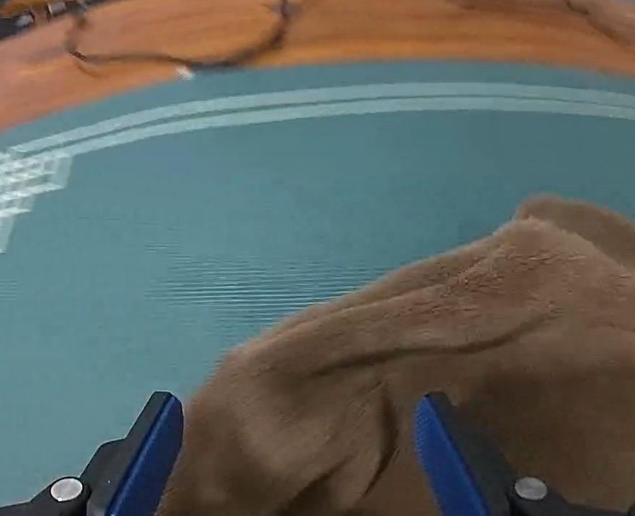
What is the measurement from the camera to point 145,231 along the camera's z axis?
0.213m

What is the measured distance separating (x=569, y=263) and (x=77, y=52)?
0.380m

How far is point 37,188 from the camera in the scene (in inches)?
9.15

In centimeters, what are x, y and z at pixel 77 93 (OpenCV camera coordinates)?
(-17.4, -12.4, 27.9)

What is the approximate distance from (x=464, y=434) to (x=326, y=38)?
0.286 m

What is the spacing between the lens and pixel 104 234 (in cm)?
21.3

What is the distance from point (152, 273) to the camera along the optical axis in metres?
0.201

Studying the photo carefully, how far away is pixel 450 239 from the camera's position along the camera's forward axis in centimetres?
20.6

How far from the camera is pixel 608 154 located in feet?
0.774

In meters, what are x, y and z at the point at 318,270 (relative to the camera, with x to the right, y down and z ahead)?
(0.001, 0.005, 0.199)

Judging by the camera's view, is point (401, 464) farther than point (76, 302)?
No

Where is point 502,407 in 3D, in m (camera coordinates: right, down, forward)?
(0.066, 0.051, 0.141)

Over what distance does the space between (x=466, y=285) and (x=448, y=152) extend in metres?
0.110

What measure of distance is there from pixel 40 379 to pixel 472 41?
35.2 centimetres

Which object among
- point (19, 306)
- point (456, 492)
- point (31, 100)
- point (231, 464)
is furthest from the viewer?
point (31, 100)

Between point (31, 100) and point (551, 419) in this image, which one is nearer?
point (551, 419)

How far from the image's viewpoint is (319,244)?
0.206 meters

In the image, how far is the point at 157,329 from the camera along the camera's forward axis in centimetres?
18.7

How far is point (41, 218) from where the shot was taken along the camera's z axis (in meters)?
0.221

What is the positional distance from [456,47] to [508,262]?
21.1cm

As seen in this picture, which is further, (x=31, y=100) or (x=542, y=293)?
(x=31, y=100)

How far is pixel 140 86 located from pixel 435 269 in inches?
9.27

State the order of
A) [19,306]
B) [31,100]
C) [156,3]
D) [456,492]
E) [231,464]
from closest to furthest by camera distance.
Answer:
[456,492] → [231,464] → [19,306] → [31,100] → [156,3]
